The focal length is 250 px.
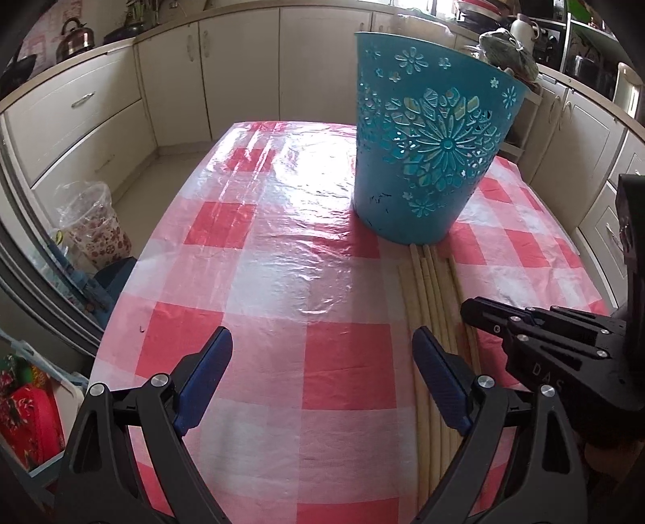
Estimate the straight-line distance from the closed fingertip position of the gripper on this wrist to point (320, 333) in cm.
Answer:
2.2

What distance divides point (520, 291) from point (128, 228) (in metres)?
1.199

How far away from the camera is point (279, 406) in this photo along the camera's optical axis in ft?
0.388

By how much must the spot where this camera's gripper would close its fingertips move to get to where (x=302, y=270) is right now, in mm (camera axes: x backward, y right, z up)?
(-51, -13, 29)

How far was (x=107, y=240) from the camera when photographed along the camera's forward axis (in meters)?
0.591

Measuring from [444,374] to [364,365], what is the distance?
6.7cm

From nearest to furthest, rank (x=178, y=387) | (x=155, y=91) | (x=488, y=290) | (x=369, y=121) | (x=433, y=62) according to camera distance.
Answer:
(x=178, y=387) → (x=433, y=62) → (x=369, y=121) → (x=488, y=290) → (x=155, y=91)

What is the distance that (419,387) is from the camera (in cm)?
12.7

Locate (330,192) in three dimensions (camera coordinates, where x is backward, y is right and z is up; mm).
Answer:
(-247, 11, 72)

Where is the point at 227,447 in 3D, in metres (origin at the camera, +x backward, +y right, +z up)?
(-0.099, -0.050, -0.100)

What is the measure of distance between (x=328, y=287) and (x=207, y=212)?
0.135 m

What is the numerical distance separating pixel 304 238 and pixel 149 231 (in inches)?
35.42

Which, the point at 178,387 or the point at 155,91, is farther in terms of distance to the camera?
the point at 155,91

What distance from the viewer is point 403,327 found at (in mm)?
154

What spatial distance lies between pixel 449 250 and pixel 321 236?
118mm

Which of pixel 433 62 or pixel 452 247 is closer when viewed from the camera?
pixel 433 62

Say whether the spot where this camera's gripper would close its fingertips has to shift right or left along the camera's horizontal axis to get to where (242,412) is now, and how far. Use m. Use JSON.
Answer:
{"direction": "left", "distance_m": 0.043}

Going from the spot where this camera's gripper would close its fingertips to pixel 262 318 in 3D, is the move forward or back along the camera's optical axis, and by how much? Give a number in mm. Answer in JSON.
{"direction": "forward", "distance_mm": 23}

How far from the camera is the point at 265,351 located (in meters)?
0.140

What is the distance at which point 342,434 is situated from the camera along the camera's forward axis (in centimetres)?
11.0

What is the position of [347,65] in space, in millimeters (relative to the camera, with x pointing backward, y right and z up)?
(-821, 119, 854)

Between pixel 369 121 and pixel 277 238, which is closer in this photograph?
pixel 369 121

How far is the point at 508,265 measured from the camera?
195 millimetres

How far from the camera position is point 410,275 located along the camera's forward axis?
186 millimetres

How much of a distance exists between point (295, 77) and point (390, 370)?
1159 millimetres

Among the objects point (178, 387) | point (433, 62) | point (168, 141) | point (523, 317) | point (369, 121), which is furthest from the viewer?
point (168, 141)

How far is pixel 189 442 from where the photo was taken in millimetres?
97
